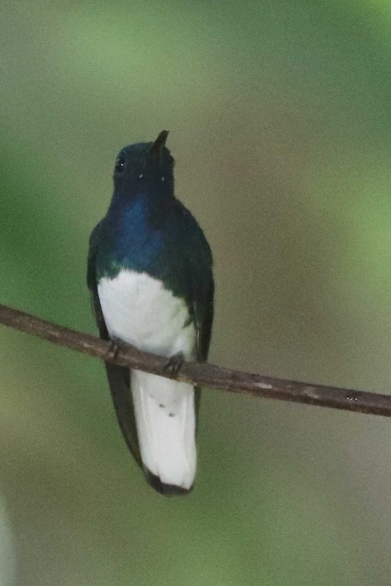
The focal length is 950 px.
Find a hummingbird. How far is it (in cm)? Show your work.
Pixel: (154, 308)
Edge pixels: (143, 144), (166, 493)
Size in pixels = √((166 − 143)² + (493 − 144)²) = 350 px
Real size ≈ 9.3 cm
Distance from the camera = focal length × real size ÷ size in pixels = 950 × 9.3 ÷ 350 = 25.2 cm
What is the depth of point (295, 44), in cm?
26.3
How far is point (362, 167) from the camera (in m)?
0.265
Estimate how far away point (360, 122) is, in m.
0.265
